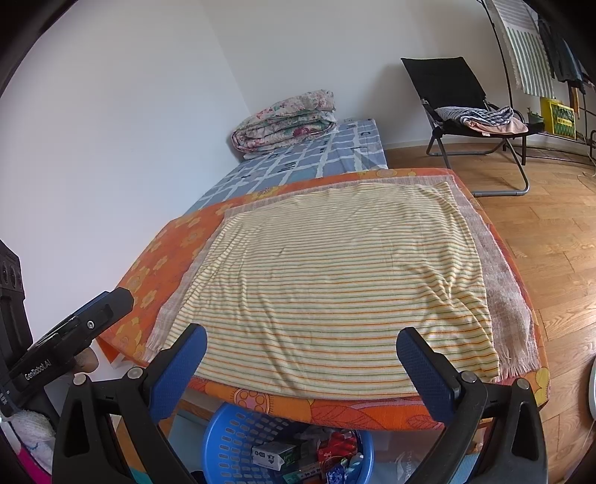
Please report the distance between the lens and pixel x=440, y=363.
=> ~7.1 cm
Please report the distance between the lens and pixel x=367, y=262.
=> ~35.4 cm
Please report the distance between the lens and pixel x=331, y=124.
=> ~128.4 cm
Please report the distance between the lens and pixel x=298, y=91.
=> ~149.9 cm
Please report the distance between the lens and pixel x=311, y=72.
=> ~136.9 cm
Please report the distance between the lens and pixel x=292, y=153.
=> ~120.3 cm
